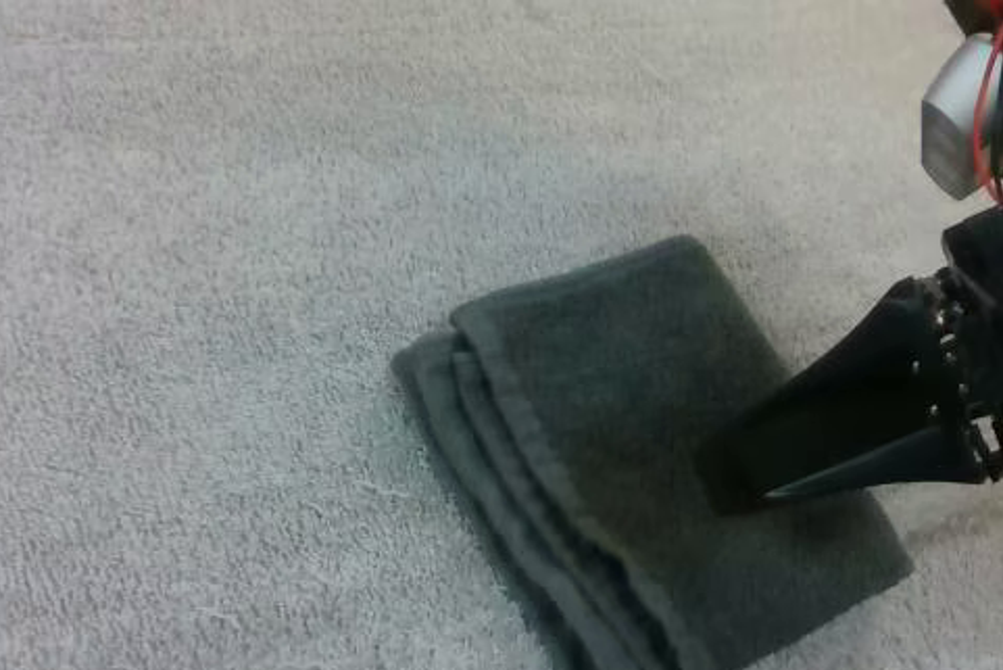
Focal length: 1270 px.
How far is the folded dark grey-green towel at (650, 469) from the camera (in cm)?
40.0
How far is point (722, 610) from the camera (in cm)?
38.4
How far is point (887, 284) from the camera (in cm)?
53.1
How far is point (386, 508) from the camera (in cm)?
36.6
